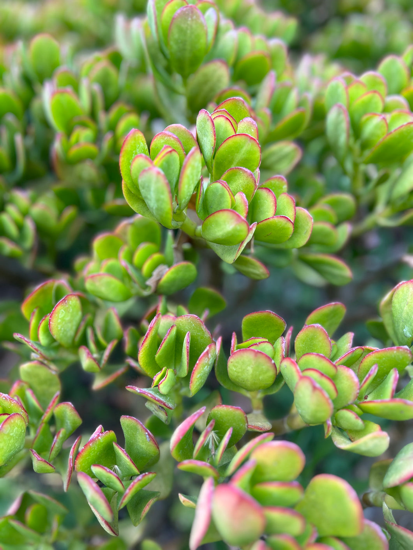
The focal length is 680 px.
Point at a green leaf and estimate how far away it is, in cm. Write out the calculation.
Position in the image: (187, 40)
Edges: (184, 77), (189, 5)
Size in the image = √((189 − 184)² + (77 − 5)²) = 72 px
Real size ≈ 4.6 cm
Distance = focal length × real size / size in the image = 680 × 4.6 / 72 = 43.4 cm
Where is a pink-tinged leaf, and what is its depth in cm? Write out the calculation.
Position in the image: (332, 506)
Edges: (309, 483), (358, 534)
Size in the image = √((358 − 309)² + (534 − 483)²) = 71 px
Real size ≈ 3.3 cm
Distance = focal length × real size / size in the image = 680 × 3.3 / 71 = 31.6 cm
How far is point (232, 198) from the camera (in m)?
0.36
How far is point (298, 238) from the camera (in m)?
0.38
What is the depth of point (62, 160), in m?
0.50
